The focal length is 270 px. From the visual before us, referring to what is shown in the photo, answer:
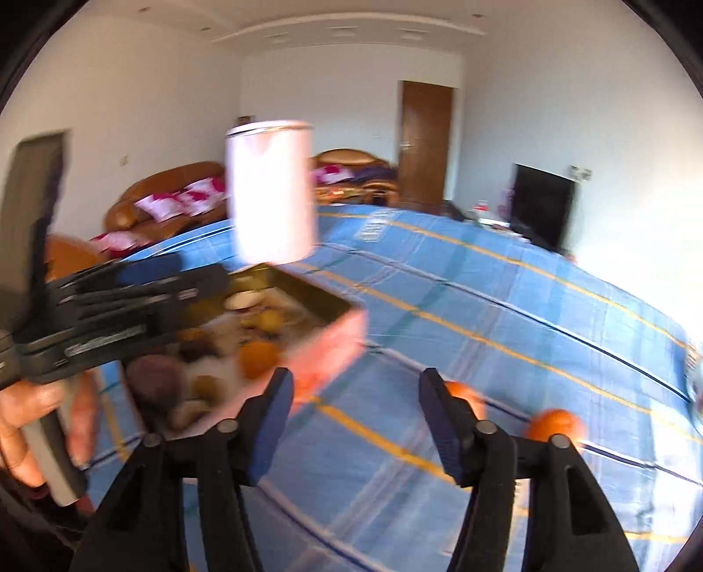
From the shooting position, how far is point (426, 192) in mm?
4054

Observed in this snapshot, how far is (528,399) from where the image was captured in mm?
192

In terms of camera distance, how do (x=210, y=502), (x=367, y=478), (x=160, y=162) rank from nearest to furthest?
(x=210, y=502), (x=367, y=478), (x=160, y=162)

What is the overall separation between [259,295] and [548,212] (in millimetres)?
1701

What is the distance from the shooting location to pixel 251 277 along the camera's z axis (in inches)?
11.47

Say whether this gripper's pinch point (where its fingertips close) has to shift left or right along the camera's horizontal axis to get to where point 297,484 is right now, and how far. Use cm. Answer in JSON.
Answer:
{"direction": "left", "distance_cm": 3.7}

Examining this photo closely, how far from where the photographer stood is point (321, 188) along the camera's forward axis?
293.3 cm

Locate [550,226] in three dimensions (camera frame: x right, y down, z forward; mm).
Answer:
(1179, -460, 1262)

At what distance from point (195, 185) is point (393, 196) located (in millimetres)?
2323

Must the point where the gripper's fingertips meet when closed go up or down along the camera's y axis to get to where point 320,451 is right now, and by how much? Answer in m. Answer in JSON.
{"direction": "down", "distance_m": 0.063}

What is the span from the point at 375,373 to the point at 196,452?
17.4cm

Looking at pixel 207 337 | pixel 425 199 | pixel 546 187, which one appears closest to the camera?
pixel 207 337

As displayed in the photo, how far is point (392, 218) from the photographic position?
441 mm

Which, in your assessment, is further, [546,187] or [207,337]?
[546,187]

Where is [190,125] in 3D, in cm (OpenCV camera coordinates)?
(-209.1, -226.2, 240.4)

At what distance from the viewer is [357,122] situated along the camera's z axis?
11.349ft

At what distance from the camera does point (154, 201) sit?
1.713m

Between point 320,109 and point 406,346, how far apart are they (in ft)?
14.229

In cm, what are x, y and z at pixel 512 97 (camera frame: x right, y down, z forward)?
(150.3, -195.4, 166.9)

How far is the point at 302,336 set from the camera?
25.8 centimetres

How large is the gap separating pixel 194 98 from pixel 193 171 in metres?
1.168

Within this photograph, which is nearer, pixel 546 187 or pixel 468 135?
pixel 546 187

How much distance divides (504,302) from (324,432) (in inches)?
10.53

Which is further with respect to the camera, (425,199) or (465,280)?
(425,199)

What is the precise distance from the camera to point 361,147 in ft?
12.039

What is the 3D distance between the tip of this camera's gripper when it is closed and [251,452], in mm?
71

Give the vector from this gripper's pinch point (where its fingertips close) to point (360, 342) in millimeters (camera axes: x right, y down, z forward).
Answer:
(4, -1, 108)
